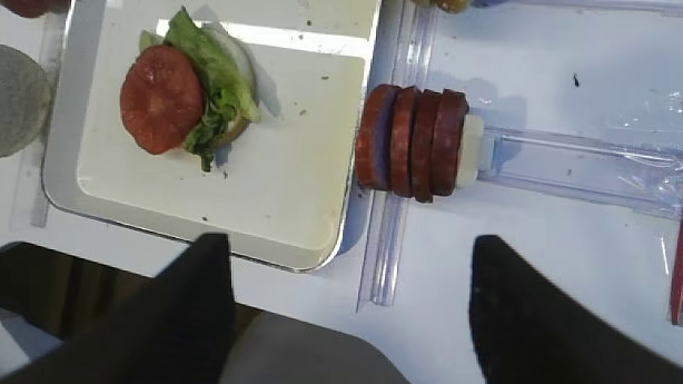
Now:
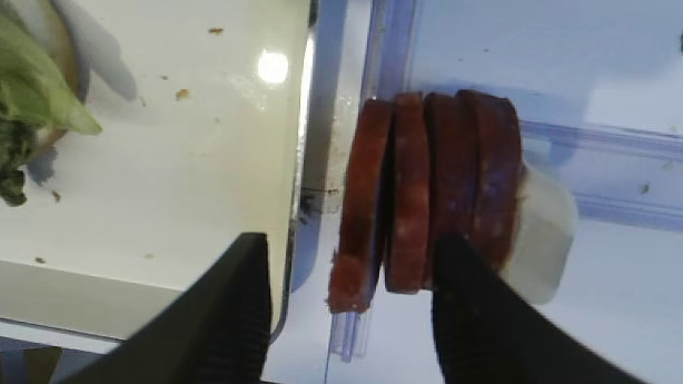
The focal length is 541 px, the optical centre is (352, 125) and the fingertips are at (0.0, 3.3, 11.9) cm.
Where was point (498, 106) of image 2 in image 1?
[455, 91]
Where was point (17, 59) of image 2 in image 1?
[231, 79]
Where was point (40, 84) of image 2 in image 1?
[238, 90]
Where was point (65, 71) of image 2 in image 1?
[249, 93]
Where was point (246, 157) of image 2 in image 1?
[331, 149]
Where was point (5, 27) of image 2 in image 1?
[228, 64]
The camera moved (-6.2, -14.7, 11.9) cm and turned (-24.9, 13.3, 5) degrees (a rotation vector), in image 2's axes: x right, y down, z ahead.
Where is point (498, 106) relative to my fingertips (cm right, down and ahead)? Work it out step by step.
Same point in image 1: (455, 91)
Lens distortion: small
Without the rotation = (455, 91) rotated by (24.9, -13.3, -5) degrees = (316, -171)
Shift in y = -171 - 106 = -277 px
Pixels from centre = -171 - 125 = -296 px
Depth = (focal length * move down - pixels from centre * move ahead) / shift = (541 * (-14.7) - (-296) * 11.9) / (-277) = (-7952.7 - (-3522.4)) / (-277) = -4430.3 / (-277) = 16.0 cm
Right of the camera = (x - centre x) * depth / focal length = (498 - 352) * 16.0 / 541 = 4.3 cm
Down from the camera = (y - centre y) * depth / focal length = (106 - 125) * 16.0 / 541 = -0.6 cm
From the fingertips = (right, down, depth) - fingertips = (4.3, -0.6, 16.0) - (0.0, 3.3, 11.9) = (4.3, -3.9, 4.1) cm
If I closed now, would that point be between the fingertips? no
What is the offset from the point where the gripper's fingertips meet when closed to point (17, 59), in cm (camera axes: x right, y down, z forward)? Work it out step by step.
Same point in image 1: (231, 79)
Lens distortion: small
Without the rotation = (231, 79) rotated by (24.9, -13.3, -5) degrees = (40, -182)
Shift in y = -182 - 59 = -241 px
Pixels from centre = -182 - 125 = -307 px
Depth = (focal length * move down - pixels from centre * move ahead) / shift = (541 * (-14.7) - (-307) * 11.9) / (-241) = (-7952.7 - (-3653.3)) / (-241) = -4299.4 / (-241) = 17.8 cm
Right of the camera = (x - centre x) * depth / focal length = (17 - 352) * 17.8 / 541 = -11.0 cm
Down from the camera = (y - centre y) * depth / focal length = (59 - 125) * 17.8 / 541 = -2.2 cm
From the fingertips = (right, down, depth) - fingertips = (-11.0, -2.2, 17.8) - (0.0, 3.3, 11.9) = (-11.0, -5.5, 5.9) cm
If I closed now, would that point be between the fingertips? no
